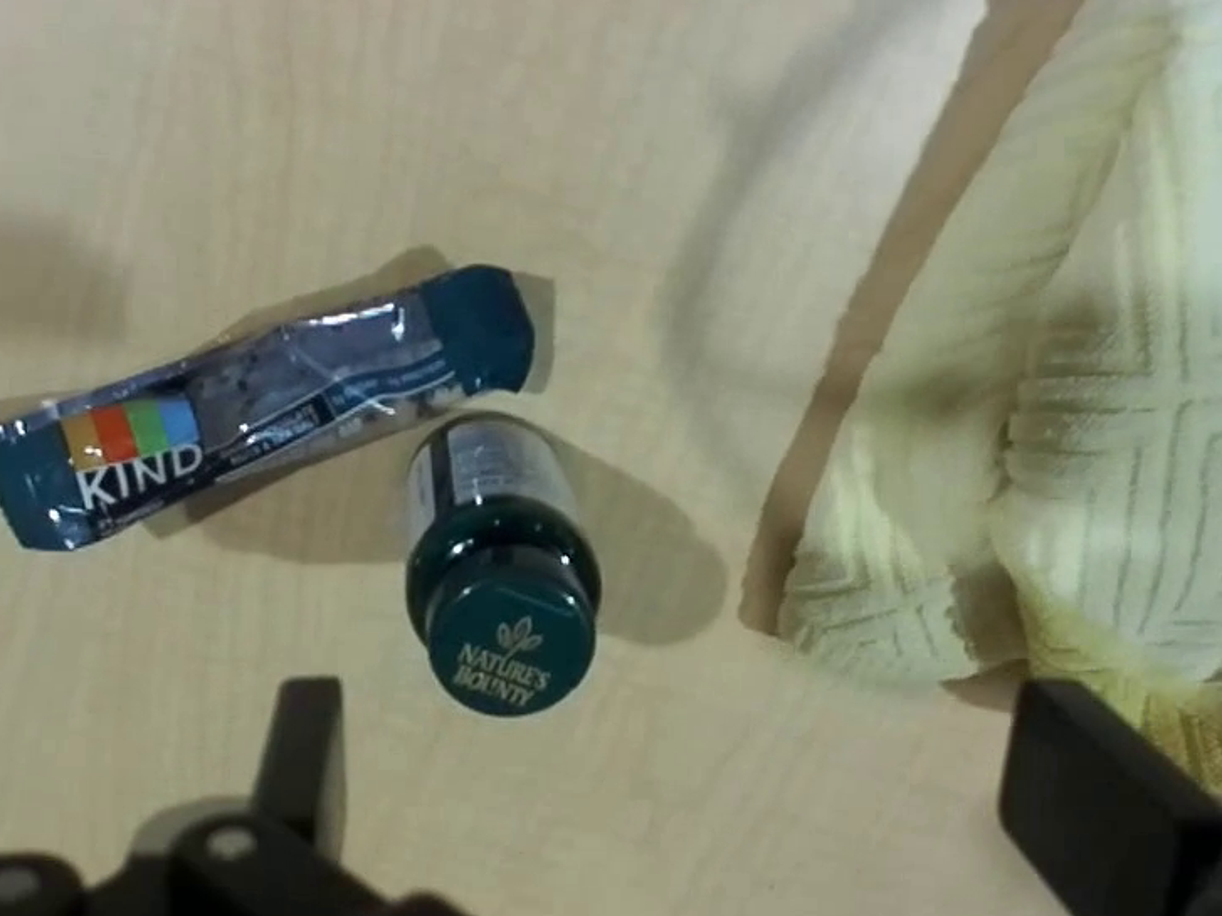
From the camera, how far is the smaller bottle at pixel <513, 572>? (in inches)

Estimated at 11.1 in.

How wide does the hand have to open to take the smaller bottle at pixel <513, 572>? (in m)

I'd estimate 0.047 m.

